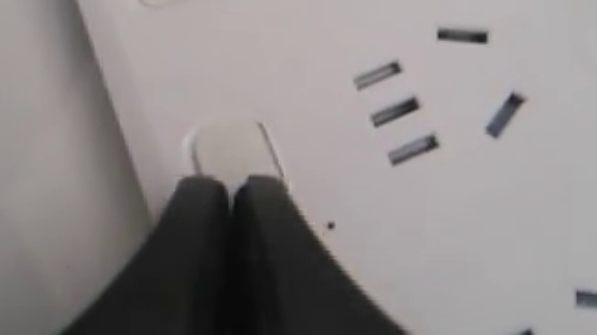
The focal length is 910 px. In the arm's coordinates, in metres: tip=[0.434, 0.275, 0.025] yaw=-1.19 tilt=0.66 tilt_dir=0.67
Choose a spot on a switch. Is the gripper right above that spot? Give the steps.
Switch: at (238, 146)
Spot straight below the gripper: (273, 290)
Offset right in the picture ≈ -0.002 m
Offset up in the picture ≈ 0.022 m
Picture right, in the arm's axes = (cos(yaw), sin(yaw)) = (cos(-1.19), sin(-1.19)) = (0.372, -0.928)
Picture up, in the arm's axes = (-sin(yaw), cos(yaw)) = (0.928, 0.372)
Move = offset right · picture right + offset up · picture up = -0.002 · (0.372, -0.928) + 0.022 · (0.928, 0.372) = (0.020, 0.010) m
Goal = tip + move = (0.434, 0.275) + (0.020, 0.010) = (0.454, 0.285) m
Length of the move = √(0.020² + 0.010²) = 0.022 m
Lined up (within 0.02 m)? 0.022 ≥ 0.02, so no
